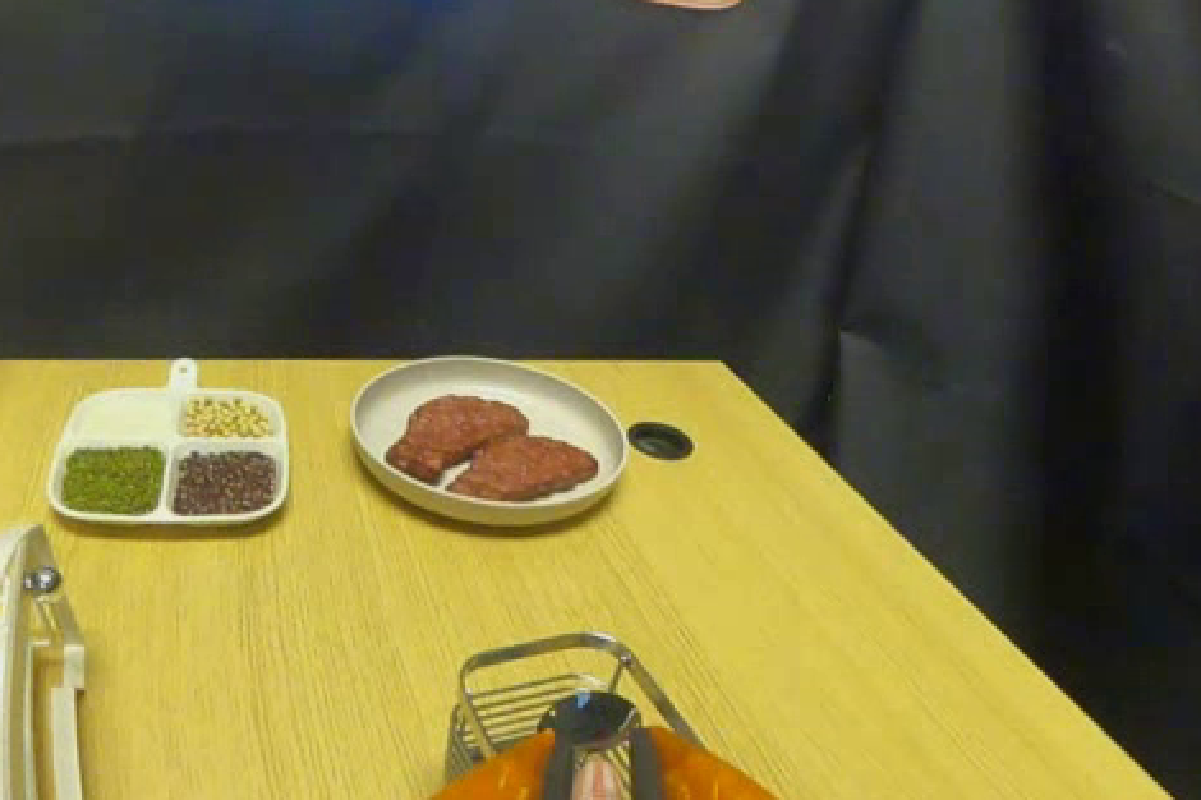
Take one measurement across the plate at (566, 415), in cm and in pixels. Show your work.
Real size: about 19.4 cm
Edge pixels: (356, 442), (627, 442)
Size in the image = 627 - 356 = 271 px
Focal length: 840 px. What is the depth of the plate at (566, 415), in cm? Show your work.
Distance from the camera = focal length * real size / size in the image = 840 * 19.4 / 271 = 60.1 cm
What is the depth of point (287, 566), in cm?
44.1
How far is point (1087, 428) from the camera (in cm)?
80.4
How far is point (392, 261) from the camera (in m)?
0.814
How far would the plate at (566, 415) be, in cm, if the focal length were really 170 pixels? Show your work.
Distance from the camera = focal length * real size / size in the image = 170 * 19.4 / 271 = 12.2 cm
